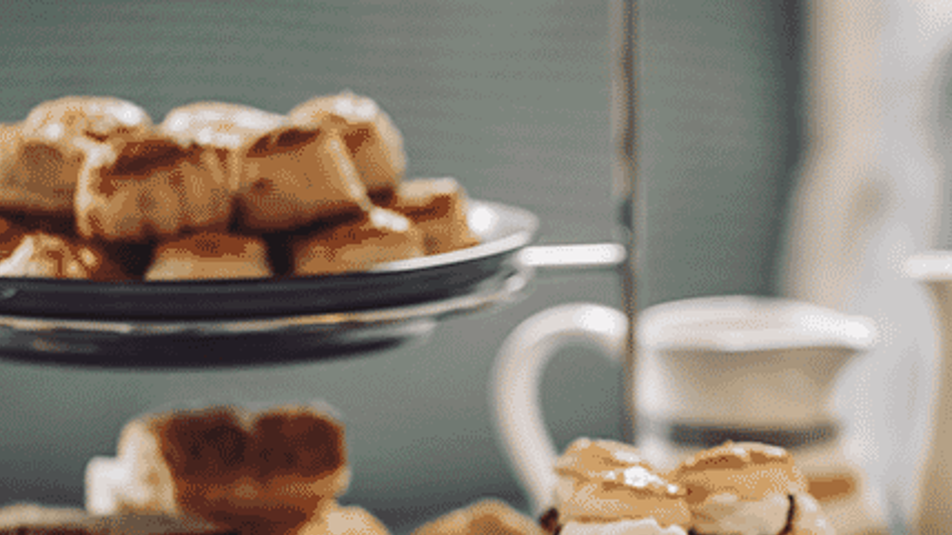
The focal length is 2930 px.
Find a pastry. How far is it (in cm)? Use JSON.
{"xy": [227, 465], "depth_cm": 103.2}
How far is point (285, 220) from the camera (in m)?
0.968
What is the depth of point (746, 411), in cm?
109.4
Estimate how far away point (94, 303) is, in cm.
92.0
